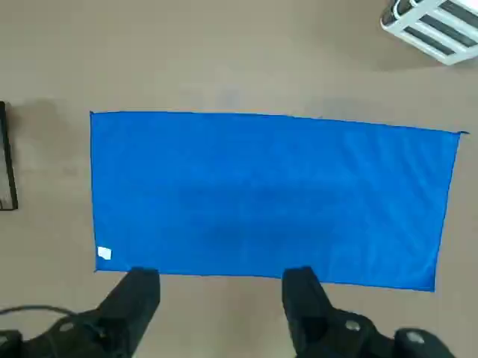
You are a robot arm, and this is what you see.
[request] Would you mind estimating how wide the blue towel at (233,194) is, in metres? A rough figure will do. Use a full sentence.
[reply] Edge to edge, the blue towel at (233,194) spans 0.34 m.
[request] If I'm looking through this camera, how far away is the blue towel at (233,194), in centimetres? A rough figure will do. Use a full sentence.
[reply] The range from the camera to the blue towel at (233,194) is 60 cm.
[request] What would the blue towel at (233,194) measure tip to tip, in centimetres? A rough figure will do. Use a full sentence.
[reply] The real-world length of the blue towel at (233,194) comes to approximately 73 cm.
